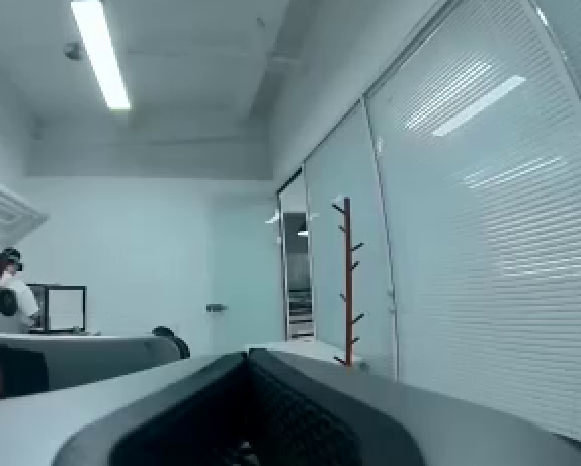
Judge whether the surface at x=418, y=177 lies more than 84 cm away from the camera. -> yes
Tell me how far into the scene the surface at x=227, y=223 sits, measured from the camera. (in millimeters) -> 3571 mm
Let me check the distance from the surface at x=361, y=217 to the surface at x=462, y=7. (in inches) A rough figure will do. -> 50 in
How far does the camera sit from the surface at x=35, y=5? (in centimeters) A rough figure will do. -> 153 cm
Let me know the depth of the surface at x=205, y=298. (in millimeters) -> 3363 mm
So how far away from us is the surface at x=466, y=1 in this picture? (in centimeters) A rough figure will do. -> 102 cm
